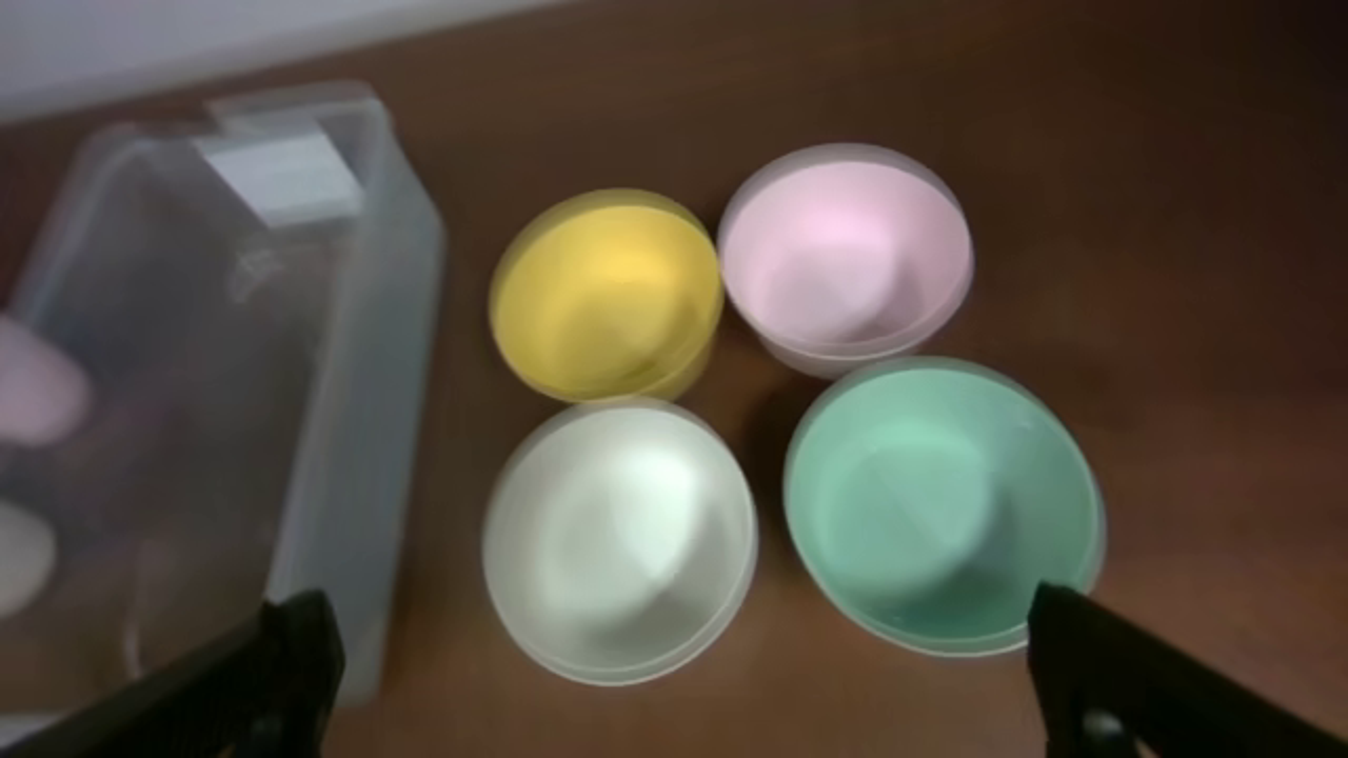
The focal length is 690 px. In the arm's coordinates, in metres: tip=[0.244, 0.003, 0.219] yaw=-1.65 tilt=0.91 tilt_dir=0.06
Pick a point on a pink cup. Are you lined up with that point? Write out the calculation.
Pink cup: at (845, 232)
Spot straight below the gripper: (759, 691)
Gap right in the image ≈ 0.061 m
Gap up in the image ≈ 0.236 m
Image right, in the arm's axes = (cos(yaw), sin(yaw)) = (cos(-1.65), sin(-1.65)) = (-0.079, -0.997)
Image up, in the arm's axes = (-sin(yaw), cos(yaw)) = (0.997, -0.079)
Move = gap right × image right + gap up × image up = 0.061 × (-0.079, -0.997) + 0.236 × (0.997, -0.079) = (0.230, -0.079) m
Target = tip + move = (0.244, 0.003) + (0.230, -0.079) = (0.474, -0.076) m
Distance to move = √(0.230² + (-0.079)²) = 0.243 m
Lined up (within 0.02 m)? 0.243 ≥ 0.02, so no
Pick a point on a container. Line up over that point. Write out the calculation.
Container: at (620, 540)
Spot straight below the gripper: (759, 691)
Gap right in the image ≈ -0.065 m
Gap up in the image ≈ 0.068 m
Image right, in the arm's axes = (cos(yaw), sin(yaw)) = (cos(-1.65), sin(-1.65)) = (-0.079, -0.997)
Image up, in the arm's axes = (-sin(yaw), cos(yaw)) = (0.997, -0.079)
Move = gap right × image right + gap up × image up = -0.065 × (-0.079, -0.997) + 0.068 × (0.997, -0.079) = (0.073, 0.059) m
Target = tip + move = (0.244, 0.003) + (0.073, 0.059) = (0.317, 0.062) m
Distance to move = √(0.073² + 0.059²) = 0.094 m
Lined up before moving (within 0.02 m)? 0.094 ≥ 0.02, so no
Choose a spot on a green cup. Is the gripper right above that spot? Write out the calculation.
Green cup: at (942, 493)
Spot straight below the gripper: (759, 691)
Gap right in the image ≈ 0.090 m
Gap up in the image ≈ 0.084 m
Image right, in the arm's axes = (cos(yaw), sin(yaw)) = (cos(-1.65), sin(-1.65)) = (-0.079, -0.997)
Image up, in the arm's axes = (-sin(yaw), cos(yaw)) = (0.997, -0.079)
Move = gap right × image right + gap up × image up = 0.090 × (-0.079, -0.997) + 0.084 × (0.997, -0.079) = (0.077, -0.096) m
Target = tip + move = (0.244, 0.003) + (0.077, -0.096) = (0.321, -0.093) m
Distance to move = √(0.077² + (-0.096)²) = 0.123 m
Lined up (within 0.02 m)? 0.123 ≥ 0.02, so no
